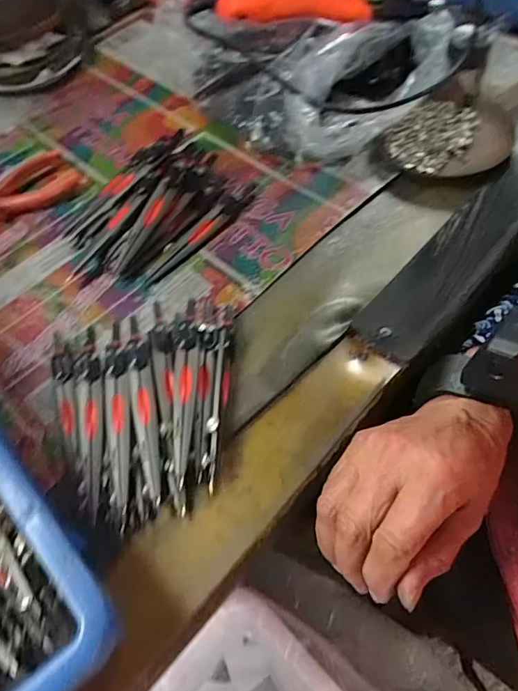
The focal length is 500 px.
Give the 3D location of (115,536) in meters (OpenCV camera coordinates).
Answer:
(-0.082, 0.110, 0.286)

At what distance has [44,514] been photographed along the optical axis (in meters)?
0.23

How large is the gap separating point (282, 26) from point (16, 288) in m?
0.35

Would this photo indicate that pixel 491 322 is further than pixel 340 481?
Yes

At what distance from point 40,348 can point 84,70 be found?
0.38m

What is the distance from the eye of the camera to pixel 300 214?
41.8cm

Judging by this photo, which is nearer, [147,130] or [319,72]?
[319,72]

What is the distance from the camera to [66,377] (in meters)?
0.34

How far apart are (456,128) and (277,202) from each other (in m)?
0.17

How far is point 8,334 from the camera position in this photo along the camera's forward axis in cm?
38.0

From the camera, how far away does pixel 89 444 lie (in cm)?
30.5

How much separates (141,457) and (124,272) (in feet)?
0.53

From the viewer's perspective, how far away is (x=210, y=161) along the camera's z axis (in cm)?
43.7

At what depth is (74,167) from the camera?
48.0 centimetres

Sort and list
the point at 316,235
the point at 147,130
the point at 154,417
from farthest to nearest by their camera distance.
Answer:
1. the point at 147,130
2. the point at 316,235
3. the point at 154,417

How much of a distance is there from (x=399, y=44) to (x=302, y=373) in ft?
1.20

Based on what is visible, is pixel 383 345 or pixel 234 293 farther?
pixel 234 293

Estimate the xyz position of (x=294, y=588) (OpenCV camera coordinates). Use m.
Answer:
(0.033, 0.229, 0.469)

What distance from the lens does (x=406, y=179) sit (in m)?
0.42

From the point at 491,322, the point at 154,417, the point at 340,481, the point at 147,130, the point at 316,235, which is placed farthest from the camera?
the point at 147,130

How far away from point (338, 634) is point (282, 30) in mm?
574

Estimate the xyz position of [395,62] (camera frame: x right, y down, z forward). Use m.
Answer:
(0.132, -0.275, 0.492)

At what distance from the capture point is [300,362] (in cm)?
33.4
